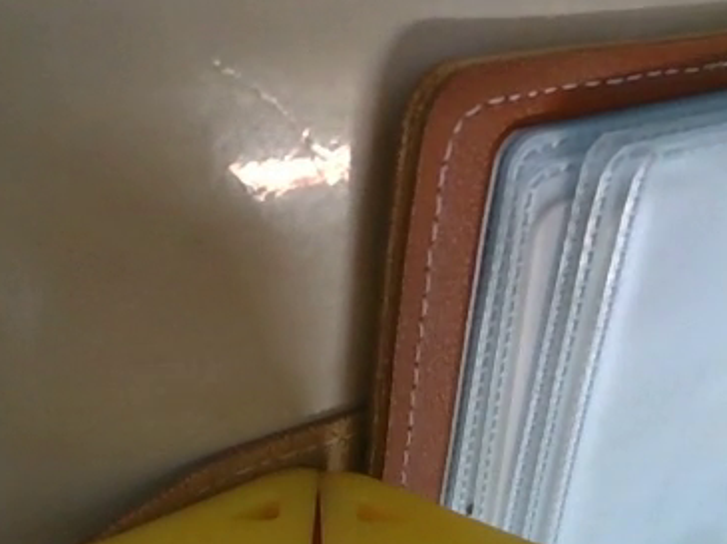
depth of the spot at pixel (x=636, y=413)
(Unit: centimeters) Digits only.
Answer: 10.0
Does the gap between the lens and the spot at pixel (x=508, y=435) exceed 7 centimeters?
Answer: Yes
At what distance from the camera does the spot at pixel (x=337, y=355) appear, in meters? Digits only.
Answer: 0.085
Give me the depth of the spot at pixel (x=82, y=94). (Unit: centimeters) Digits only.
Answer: 5.6
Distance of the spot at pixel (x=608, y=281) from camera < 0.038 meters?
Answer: No
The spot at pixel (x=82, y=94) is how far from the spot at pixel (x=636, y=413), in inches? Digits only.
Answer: 3.0
